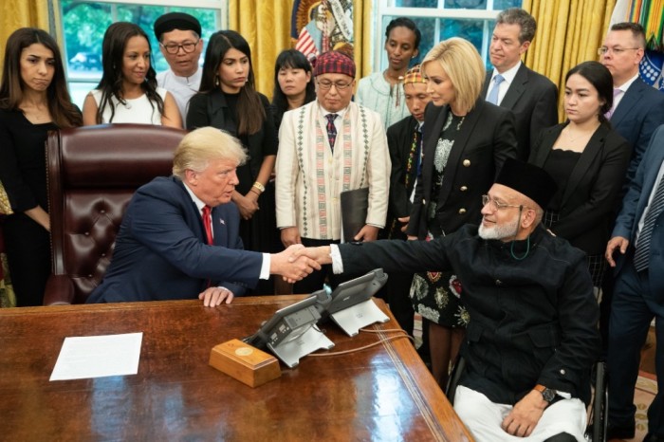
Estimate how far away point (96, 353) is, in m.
1.678
